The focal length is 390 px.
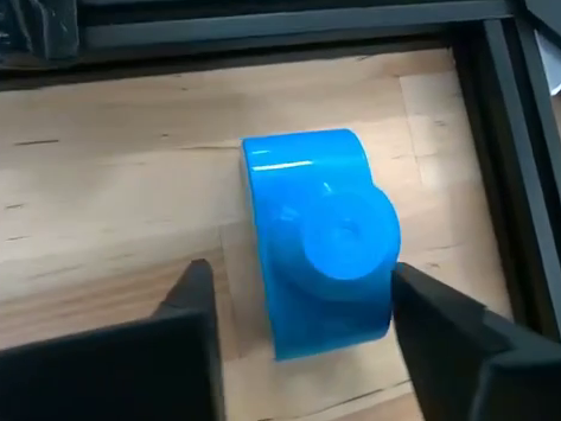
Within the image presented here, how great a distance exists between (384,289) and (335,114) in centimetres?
7.1

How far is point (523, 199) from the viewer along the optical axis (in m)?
0.13

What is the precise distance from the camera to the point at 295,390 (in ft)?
0.42

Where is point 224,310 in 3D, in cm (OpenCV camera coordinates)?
(-1.8, 3.3, 12.9)

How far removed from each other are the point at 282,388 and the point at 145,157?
8.9 cm

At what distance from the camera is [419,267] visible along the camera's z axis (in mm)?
138

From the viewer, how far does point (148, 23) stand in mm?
118

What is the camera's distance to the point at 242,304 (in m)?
0.13

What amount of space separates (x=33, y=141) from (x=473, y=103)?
15.5 cm

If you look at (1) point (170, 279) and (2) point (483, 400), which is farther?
(1) point (170, 279)

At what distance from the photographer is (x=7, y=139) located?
12.6 cm

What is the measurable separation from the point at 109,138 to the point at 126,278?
0.04 m

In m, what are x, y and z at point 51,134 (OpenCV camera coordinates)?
(-0.072, -0.024, 0.128)

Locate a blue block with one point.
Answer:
(317, 240)

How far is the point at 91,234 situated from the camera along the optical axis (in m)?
0.13

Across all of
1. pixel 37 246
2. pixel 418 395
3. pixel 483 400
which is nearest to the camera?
pixel 483 400

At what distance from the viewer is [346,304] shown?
0.10 m
